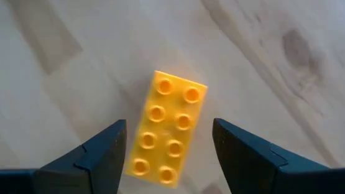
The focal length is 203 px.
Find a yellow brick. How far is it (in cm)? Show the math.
Location: (167, 114)
Opposite edges: (150, 181), (181, 78)
Apparent size = sqrt((181 - 150)^2 + (181 - 78)^2) = 108 px
Actual size: about 6.0 cm
Depth = focal length * actual size / apparent size = 203 * 6.0 / 108 = 11.3 cm
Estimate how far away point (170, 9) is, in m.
0.13
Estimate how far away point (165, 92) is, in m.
0.11
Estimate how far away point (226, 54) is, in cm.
13.4
